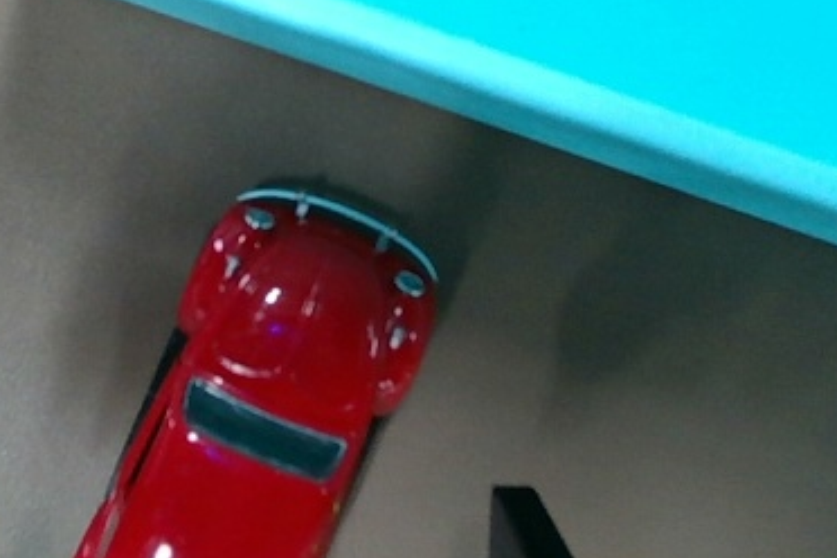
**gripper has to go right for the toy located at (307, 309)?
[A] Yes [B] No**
A

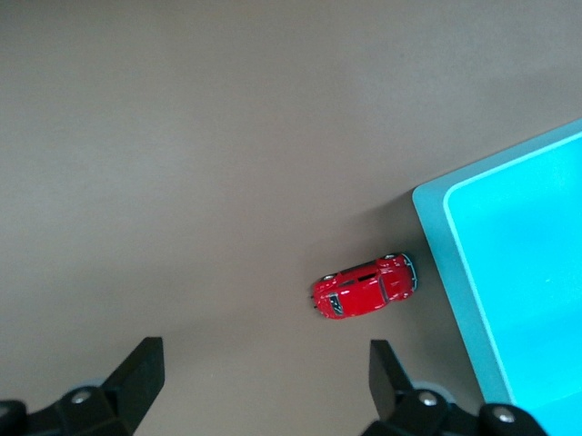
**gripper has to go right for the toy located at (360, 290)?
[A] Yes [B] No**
A

